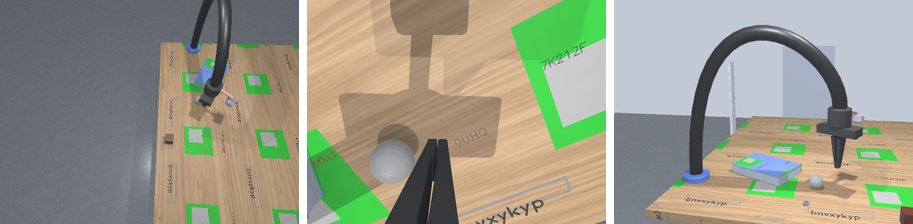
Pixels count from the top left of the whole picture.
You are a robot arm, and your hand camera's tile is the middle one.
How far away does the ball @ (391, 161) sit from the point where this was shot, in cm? 18.8
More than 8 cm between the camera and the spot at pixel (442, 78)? Yes
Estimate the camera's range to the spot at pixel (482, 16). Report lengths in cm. 17.7
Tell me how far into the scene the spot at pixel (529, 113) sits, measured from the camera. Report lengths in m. 0.213
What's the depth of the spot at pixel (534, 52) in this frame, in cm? 18.9
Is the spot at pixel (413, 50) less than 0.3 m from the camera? Yes
